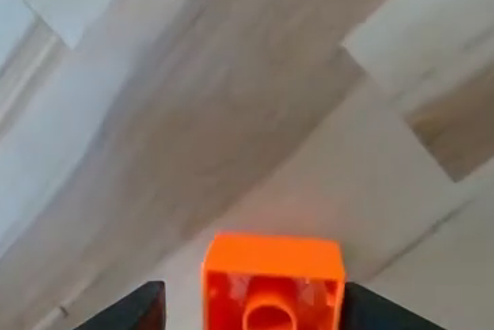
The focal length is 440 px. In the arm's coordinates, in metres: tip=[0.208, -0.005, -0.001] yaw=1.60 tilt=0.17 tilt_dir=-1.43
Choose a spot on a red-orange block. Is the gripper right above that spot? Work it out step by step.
Red-orange block: at (272, 310)
Spot straight below the gripper: (258, 304)
Offset right in the picture: about 0.004 m
Offset up in the picture: about -0.002 m
Picture right, in the arm's axes = (cos(yaw), sin(yaw)) = (cos(1.60), sin(1.60)) = (-0.029, 1.000)
Picture up, in the arm's axes = (-sin(yaw), cos(yaw)) = (-1.000, -0.029)
Move = offset right * picture right + offset up * picture up = 0.004 * (-0.029, 1.000) + (-0.002) * (-1.000, -0.029) = (0.002, 0.004) m
New position = tip + move = (0.208, -0.005) + (0.002, 0.004) = (0.210, -0.001) m
Length of the move = sqrt(0.002^2 + 0.004^2) = 0.004 m
Lined up (within 0.02 m)? 0.004 < 0.02, so yes
